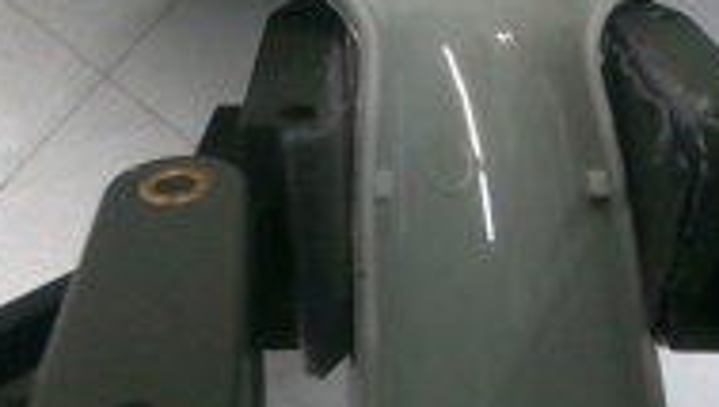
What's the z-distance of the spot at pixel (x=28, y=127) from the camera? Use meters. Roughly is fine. 0.11 m.
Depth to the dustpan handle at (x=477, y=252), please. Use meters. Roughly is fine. 0.08 m.
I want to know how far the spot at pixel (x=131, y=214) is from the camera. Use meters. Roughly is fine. 0.07 m.
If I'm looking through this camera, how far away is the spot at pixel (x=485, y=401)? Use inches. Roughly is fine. 3 in.
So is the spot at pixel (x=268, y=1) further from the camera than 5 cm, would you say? Yes.
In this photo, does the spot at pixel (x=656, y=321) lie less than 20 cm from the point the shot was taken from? Yes.
